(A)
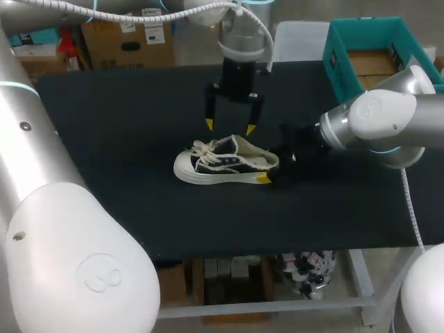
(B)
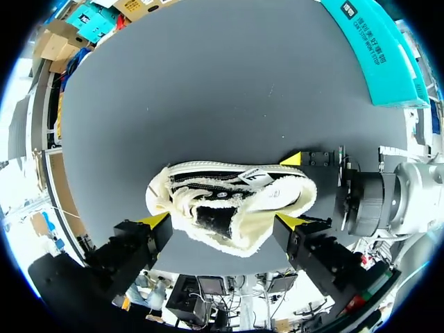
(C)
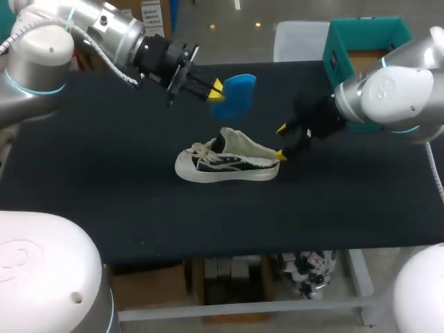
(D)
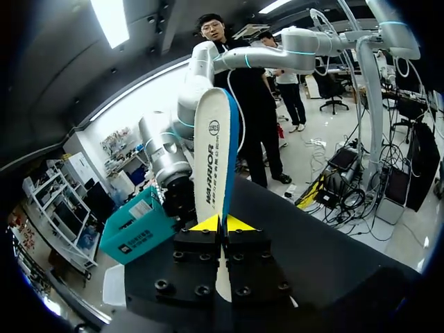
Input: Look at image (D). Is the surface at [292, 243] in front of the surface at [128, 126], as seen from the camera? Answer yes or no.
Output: yes
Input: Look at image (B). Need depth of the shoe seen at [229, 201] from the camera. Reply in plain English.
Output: The shoe seen at [229, 201] lies at roughly 0.137 meters from the camera.
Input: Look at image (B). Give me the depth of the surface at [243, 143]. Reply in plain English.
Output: In camera coordinates, the surface at [243, 143] has a depth of 0.220 meters.
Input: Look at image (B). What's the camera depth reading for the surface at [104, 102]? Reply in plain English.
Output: The distance between the lens and the surface at [104, 102] is 0.233 meters.
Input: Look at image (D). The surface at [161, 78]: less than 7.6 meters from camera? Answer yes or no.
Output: yes
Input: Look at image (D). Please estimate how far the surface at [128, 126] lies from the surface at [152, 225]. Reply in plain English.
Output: Straight-line distance, the surface at [128, 126] to the surface at [152, 225]: 4.166 meters.
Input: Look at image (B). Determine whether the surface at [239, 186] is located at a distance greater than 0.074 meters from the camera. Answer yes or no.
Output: yes
